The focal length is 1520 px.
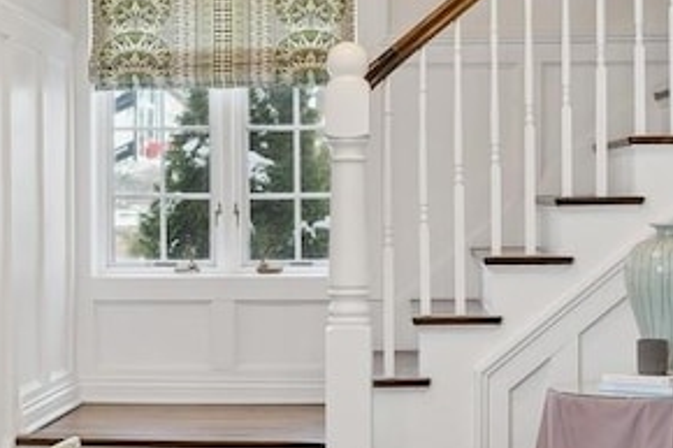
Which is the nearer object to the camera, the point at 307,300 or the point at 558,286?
the point at 558,286

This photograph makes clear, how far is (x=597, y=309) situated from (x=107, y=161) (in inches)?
93.4

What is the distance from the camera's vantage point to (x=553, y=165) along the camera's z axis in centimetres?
579

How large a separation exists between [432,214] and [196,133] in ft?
3.44

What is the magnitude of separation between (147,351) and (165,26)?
130cm

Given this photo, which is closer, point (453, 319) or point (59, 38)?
point (453, 319)

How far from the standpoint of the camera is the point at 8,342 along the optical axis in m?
4.95

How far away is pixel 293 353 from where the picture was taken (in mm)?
6051

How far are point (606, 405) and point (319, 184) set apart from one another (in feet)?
7.64

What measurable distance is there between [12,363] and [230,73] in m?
1.62

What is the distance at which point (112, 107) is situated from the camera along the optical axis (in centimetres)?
621

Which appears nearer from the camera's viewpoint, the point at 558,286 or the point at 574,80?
the point at 558,286

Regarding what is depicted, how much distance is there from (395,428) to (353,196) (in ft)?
2.47

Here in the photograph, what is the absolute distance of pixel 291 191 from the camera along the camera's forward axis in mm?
6166

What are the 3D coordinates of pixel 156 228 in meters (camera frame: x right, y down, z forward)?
(-0.74, 0.02, 6.22)

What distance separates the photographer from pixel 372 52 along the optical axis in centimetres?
592

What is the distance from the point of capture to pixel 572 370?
4.65 m

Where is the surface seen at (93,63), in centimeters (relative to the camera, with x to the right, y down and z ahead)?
(-97, -64, 605)

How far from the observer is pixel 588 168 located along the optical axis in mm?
5746

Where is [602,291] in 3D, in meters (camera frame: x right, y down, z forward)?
(0.82, 0.21, 4.65)

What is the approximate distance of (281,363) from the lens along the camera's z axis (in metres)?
6.05
